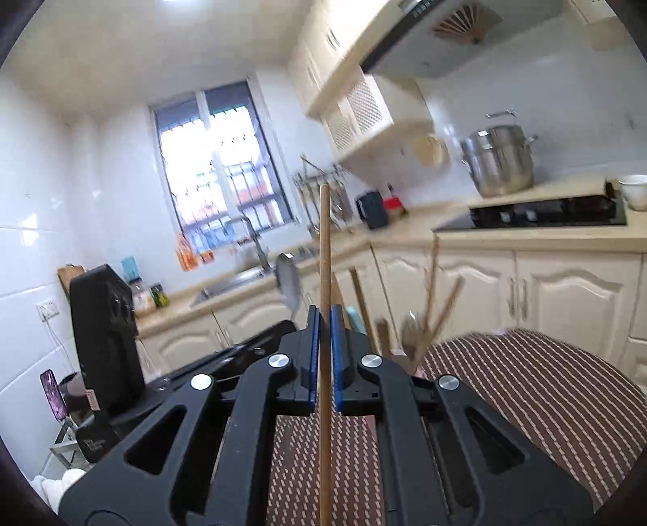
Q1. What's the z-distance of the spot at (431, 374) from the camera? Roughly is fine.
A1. 34 centimetres

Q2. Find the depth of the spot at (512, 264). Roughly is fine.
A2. 56 centimetres

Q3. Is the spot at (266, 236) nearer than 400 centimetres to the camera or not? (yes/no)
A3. Yes

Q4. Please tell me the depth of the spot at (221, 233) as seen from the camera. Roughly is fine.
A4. 168 centimetres

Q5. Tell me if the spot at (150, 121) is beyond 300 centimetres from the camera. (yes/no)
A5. No

